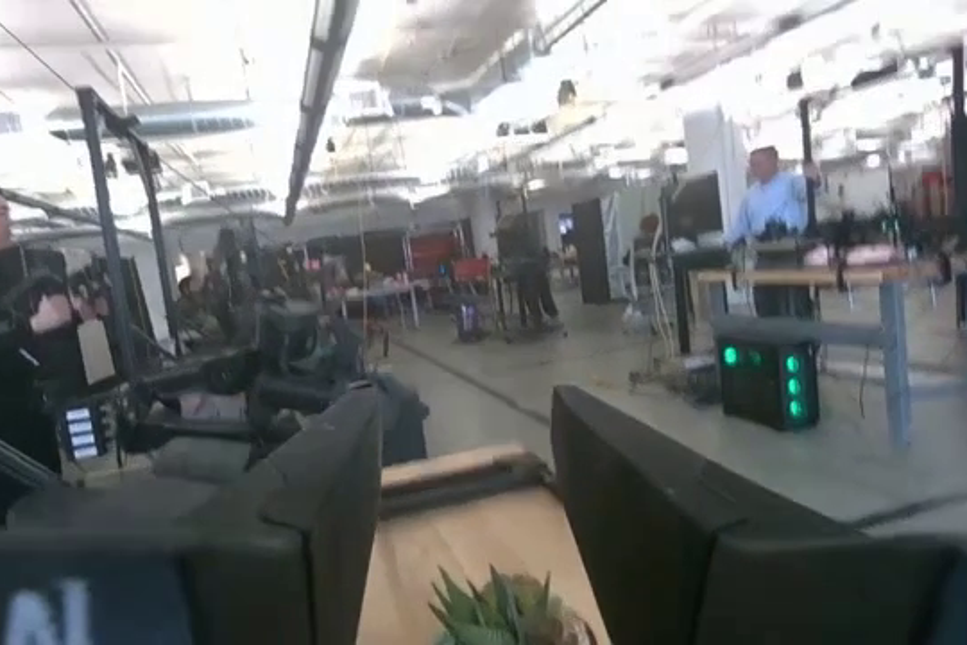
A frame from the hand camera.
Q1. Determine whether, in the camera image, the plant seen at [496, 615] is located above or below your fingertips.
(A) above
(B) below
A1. (B)

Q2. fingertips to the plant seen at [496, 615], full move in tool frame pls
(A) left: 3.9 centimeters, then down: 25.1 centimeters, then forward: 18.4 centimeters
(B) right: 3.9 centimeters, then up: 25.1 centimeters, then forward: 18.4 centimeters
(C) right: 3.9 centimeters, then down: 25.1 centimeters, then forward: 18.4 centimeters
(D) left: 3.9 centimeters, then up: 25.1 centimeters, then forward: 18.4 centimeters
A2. (C)

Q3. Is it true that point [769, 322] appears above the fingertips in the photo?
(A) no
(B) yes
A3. (B)

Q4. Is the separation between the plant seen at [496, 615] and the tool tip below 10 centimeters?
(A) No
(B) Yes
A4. (A)

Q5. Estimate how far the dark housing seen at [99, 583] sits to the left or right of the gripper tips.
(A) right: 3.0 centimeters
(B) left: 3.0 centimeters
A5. (B)

